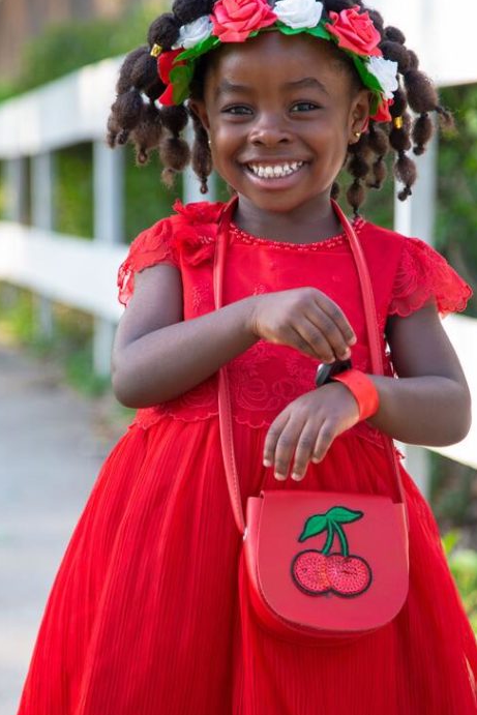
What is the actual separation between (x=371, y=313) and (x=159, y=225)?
40 cm

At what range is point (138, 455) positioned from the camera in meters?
2.49

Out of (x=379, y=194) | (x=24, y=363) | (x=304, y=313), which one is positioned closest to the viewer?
(x=304, y=313)

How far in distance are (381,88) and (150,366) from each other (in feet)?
1.97

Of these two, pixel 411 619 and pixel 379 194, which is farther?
pixel 379 194

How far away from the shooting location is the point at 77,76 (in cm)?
882

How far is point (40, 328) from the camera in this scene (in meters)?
10.9

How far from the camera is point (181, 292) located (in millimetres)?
2511

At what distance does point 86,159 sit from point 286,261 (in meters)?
8.54

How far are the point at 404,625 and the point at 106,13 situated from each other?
15660 millimetres

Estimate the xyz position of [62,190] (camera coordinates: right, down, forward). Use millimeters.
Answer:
(-1319, -1249, 11274)

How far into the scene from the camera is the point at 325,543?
2240 millimetres

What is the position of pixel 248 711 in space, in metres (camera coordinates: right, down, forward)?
(0.02, 0.54, 2.31)

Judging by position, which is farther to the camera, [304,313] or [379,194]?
[379,194]

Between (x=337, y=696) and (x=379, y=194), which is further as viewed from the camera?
(x=379, y=194)

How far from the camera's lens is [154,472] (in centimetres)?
242

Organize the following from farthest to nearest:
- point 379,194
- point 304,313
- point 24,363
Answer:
point 24,363
point 379,194
point 304,313

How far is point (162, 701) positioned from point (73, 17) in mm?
17447

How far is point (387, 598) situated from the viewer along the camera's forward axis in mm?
2226

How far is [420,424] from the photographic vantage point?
7.74 ft

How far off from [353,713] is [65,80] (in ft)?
24.1

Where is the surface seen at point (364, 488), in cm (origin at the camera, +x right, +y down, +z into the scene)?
(20, 21, 241)

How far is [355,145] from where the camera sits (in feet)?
9.16
